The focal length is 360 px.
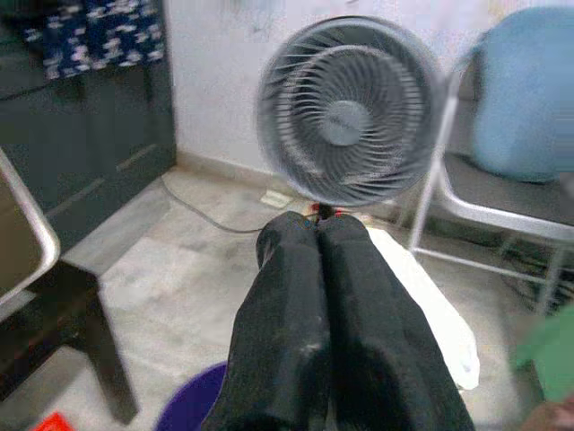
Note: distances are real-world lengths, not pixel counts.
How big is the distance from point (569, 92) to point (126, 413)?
4.183ft

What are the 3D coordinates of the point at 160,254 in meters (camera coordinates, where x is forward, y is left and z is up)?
(1.152, 0.397, -0.132)

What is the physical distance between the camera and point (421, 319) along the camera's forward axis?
0.209 ft

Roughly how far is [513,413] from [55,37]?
1.396 metres

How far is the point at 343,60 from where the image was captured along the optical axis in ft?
1.565

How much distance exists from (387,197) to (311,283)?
0.483m

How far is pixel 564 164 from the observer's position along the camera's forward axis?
960 mm

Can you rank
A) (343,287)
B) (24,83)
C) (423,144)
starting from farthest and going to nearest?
(24,83), (423,144), (343,287)

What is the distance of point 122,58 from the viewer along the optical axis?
1.046 meters

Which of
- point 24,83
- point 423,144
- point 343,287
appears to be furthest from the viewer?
point 24,83

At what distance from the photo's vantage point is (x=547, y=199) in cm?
91.7

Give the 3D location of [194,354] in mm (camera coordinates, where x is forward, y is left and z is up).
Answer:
(905, 227, -351)

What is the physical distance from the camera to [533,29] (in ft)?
2.984

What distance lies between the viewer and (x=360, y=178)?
20.80 inches

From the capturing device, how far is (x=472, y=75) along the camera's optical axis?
3.285 feet

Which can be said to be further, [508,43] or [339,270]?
[508,43]

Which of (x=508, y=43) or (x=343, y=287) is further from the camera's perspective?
(x=508, y=43)

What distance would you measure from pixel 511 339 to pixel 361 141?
0.866m

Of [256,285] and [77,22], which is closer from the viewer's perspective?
[256,285]

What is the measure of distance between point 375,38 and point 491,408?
2.858ft

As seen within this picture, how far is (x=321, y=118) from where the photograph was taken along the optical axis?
50.6cm

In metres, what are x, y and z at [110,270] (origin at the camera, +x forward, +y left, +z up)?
(1.078, 0.517, -0.171)

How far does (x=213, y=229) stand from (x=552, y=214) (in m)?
0.979
